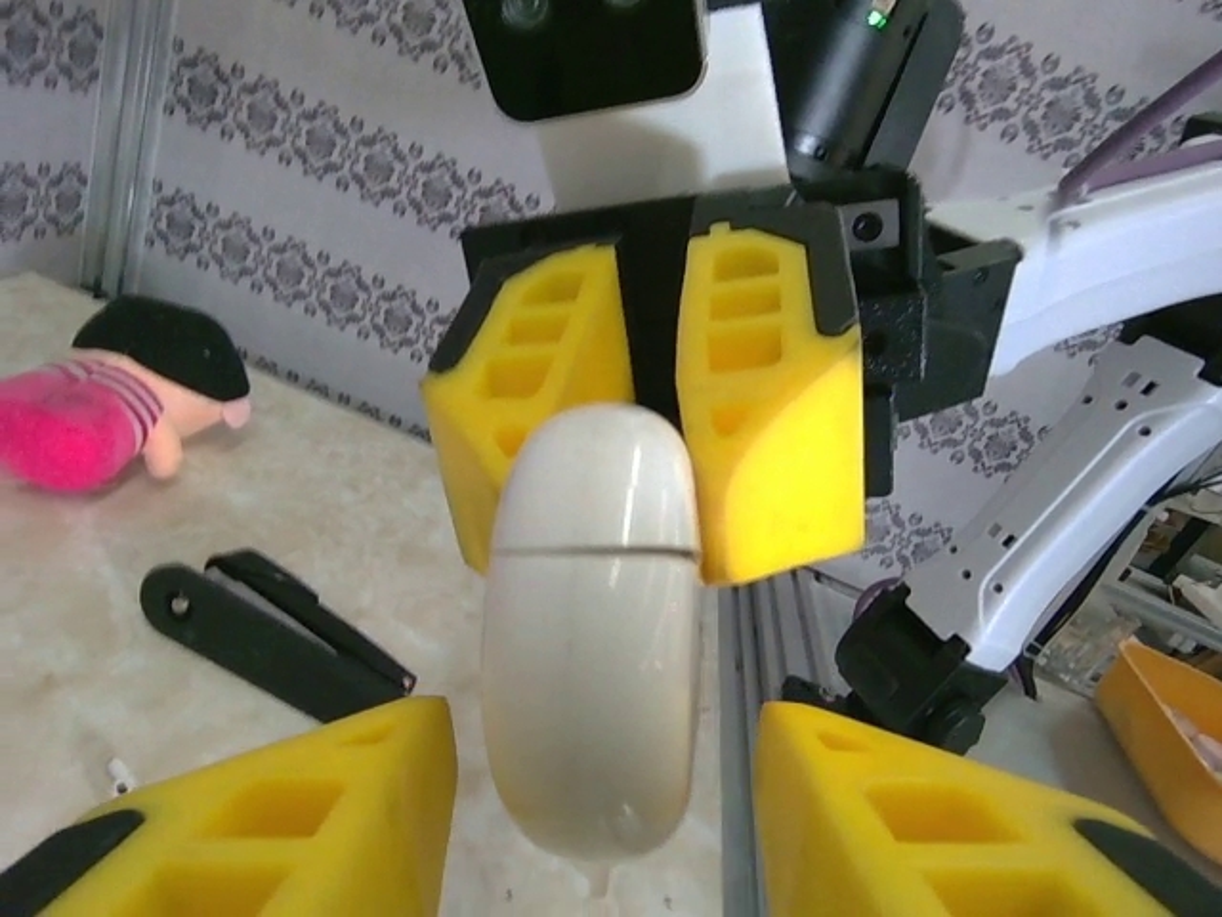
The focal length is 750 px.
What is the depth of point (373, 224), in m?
0.728
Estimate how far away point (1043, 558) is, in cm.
40.4
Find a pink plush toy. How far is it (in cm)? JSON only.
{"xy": [149, 377], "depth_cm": 50.6}
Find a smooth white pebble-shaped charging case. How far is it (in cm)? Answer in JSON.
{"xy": [592, 600], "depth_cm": 8.0}
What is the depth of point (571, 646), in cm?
7.9
